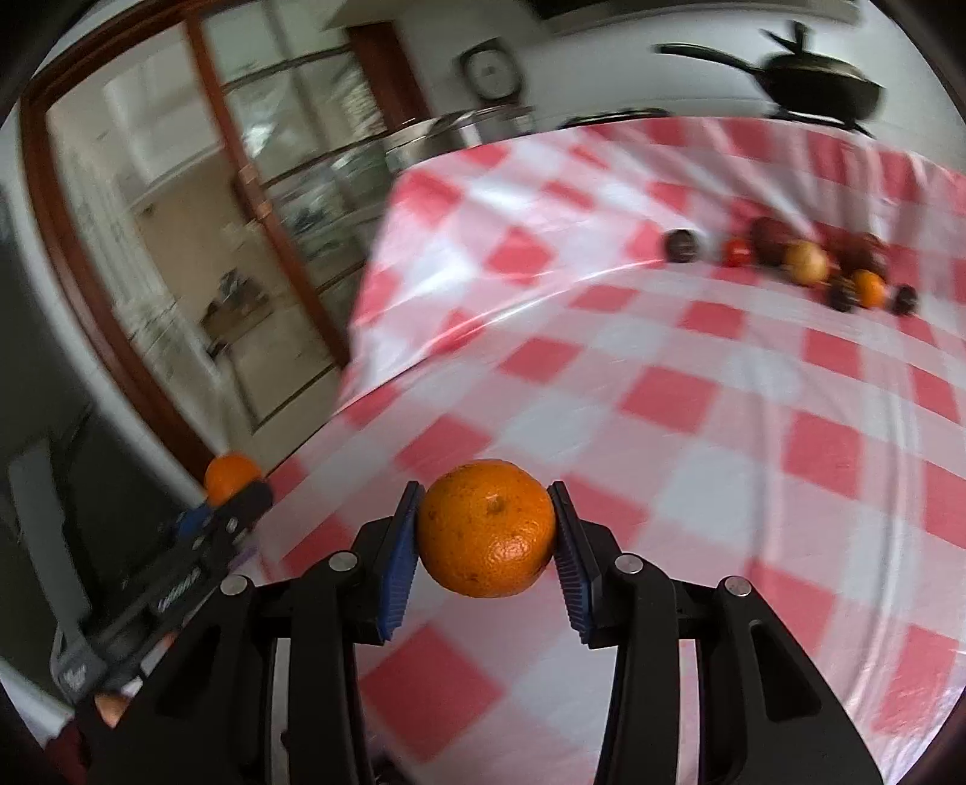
Query: If the wrinkled dark fruit at pixel 682,246 were perfectly sharp in this shot, would any blur on the yellow fruit at pixel 488,522 come from it being in front of the focus or behind the focus?
[1] in front of the focus
[2] behind the focus
Result: [1] in front of the focus
Query: Someone behind the camera has a finger on the yellow fruit at pixel 488,522. Should I tell them to slide it left or right to reach the wrinkled dark fruit at pixel 682,246?
[1] left
[2] right
Result: [2] right
Query: After turning the picture upside down, would the wrinkled dark fruit at pixel 682,246 end up nearer the bottom edge than the yellow fruit at pixel 488,522?
[1] no
[2] yes
Result: [2] yes
Query: A vertical partition drawn in the image halfway between the yellow fruit at pixel 488,522 and the wrinkled dark fruit at pixel 682,246 splits the picture in two. Which part holds the yellow fruit at pixel 488,522: right or left?
[1] right
[2] left
Result: [2] left
Query: Rebuilding this photo as paper cutout layers, should the yellow fruit at pixel 488,522 be placed behind the cherry tomato at pixel 736,255?
[1] no
[2] yes
Result: [1] no
